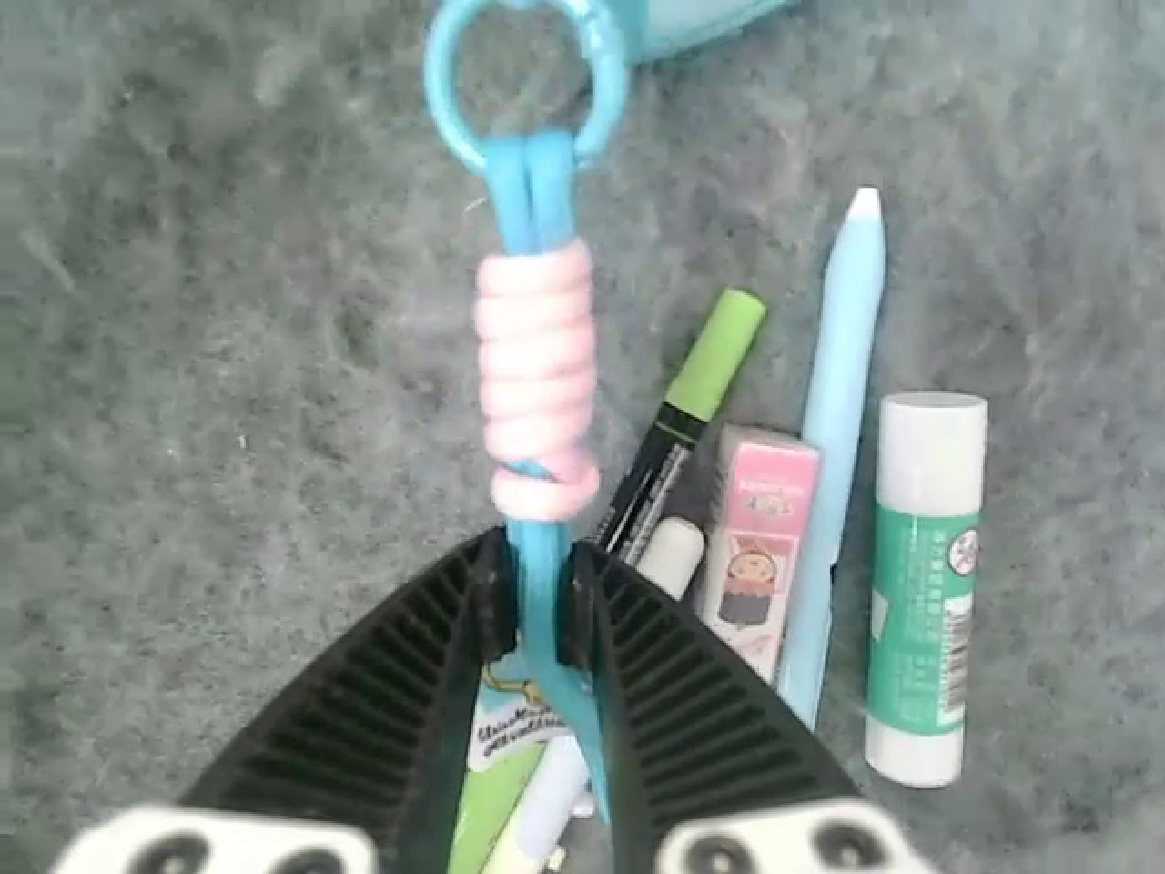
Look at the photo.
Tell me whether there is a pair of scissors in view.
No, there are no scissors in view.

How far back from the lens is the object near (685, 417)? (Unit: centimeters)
16 centimetres or so.

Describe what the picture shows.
A black-fingered gripper holds a blue cord with a pink wrapped section and a blue ring, above a mottled grey surface with pens, a marker, a small pink box and a glue stick.

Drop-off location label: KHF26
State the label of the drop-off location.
The drop-off location label is KHF26.

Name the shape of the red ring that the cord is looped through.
It's round, but blue, not red.

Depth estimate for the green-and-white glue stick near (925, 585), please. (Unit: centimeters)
Its depth is about 16 centimetres.

